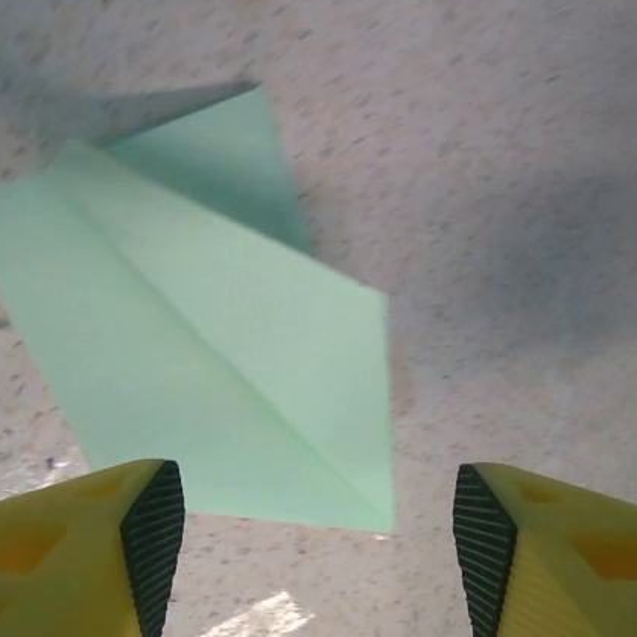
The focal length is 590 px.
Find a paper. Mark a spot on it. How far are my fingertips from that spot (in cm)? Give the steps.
Where the fingertips would meet: pixel (318, 488), depth ~ 9.3 cm
Paper: pixel (190, 339), depth ~ 18.4 cm
Forward = object depth - fingertip depth = 18.4 - 9.3 = 9.1 cm
Right of the fingertips ~ -3.8 cm
Down from the fingertips ~ -1.3 cm
Straight-line distance = sqrt(forward**2 + right**2 + down**2) = sqrt(9.1**2 + (-3.8)**2 + (-1.3)**2) = 9.9 cm
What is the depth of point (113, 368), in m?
0.17
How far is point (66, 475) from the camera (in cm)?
16.6
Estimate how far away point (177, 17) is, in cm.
16.6
